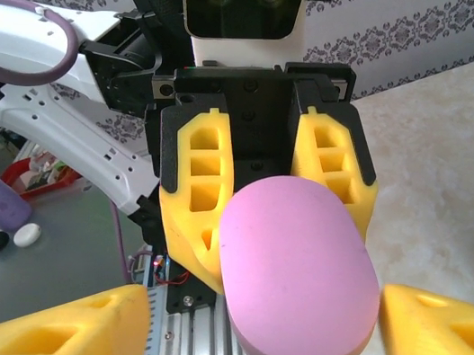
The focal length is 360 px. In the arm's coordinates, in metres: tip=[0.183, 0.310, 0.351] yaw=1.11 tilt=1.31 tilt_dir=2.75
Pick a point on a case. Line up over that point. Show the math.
Case: pixel (299, 282)
Spot straight below the gripper: (265, 302)
Error right in the image ≈ 0.010 m
Error up in the image ≈ 0.000 m
Image right, in the arm's axes = (cos(yaw), sin(yaw)) = (cos(1.11), sin(1.11)) = (0.445, 0.896)
Image up, in the arm's axes = (-sin(yaw), cos(yaw)) = (-0.896, 0.445)
Move = error right × image right + error up × image up = 0.010 × (0.445, 0.896) + 0.000 × (-0.896, 0.445) = (0.004, 0.009) m
New position = tip + move = (0.183, 0.310) + (0.004, 0.009) = (0.187, 0.319) m
Length of the move = √(0.004² + 0.009²) = 0.010 m
Lined up already (within 0.02 m)? 0.010 < 0.02, so yes
